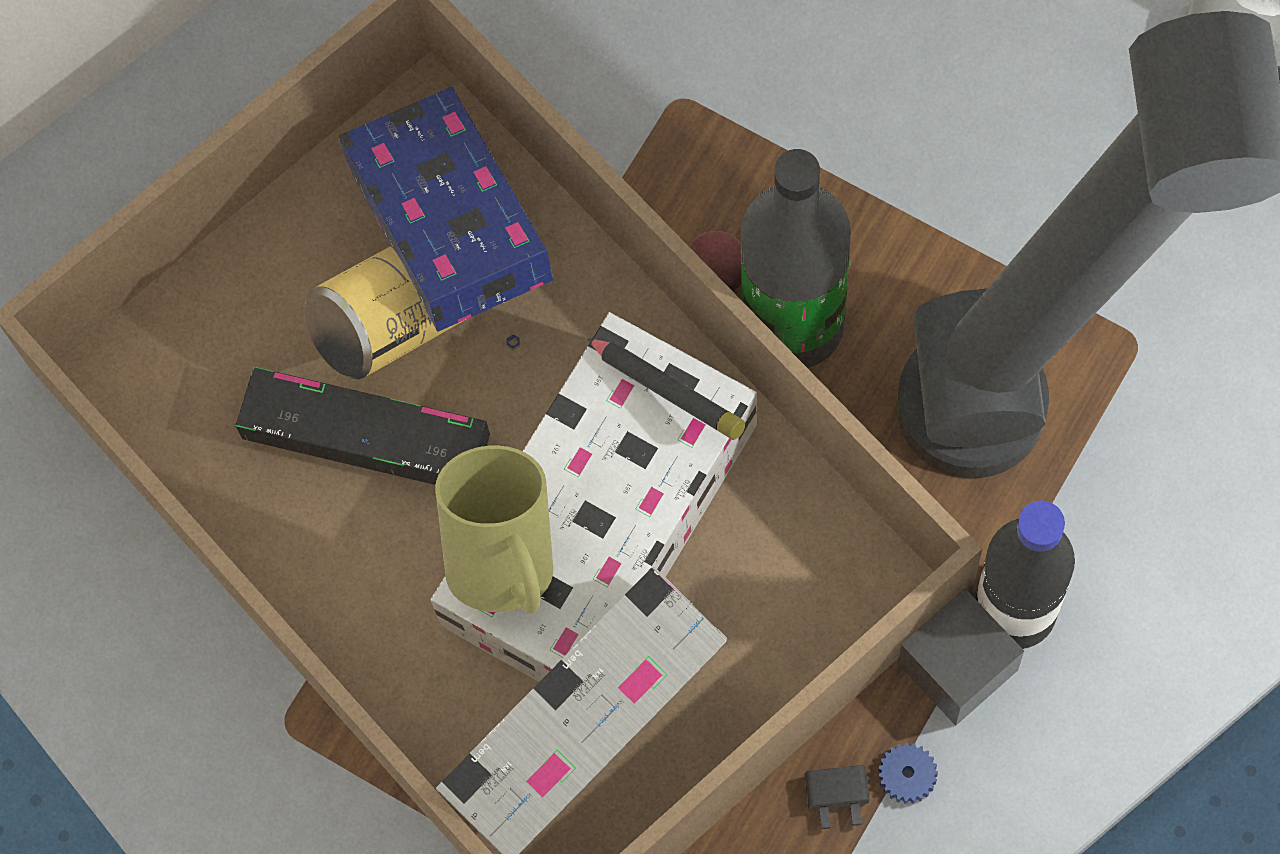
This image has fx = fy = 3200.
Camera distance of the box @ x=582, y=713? 2.15 m.
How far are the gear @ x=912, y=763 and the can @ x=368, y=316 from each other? 0.50 m.
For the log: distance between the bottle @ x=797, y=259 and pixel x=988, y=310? 0.13 m.
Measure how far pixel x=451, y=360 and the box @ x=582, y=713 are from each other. 0.35 m.
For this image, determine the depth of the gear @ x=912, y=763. 2.27 m.
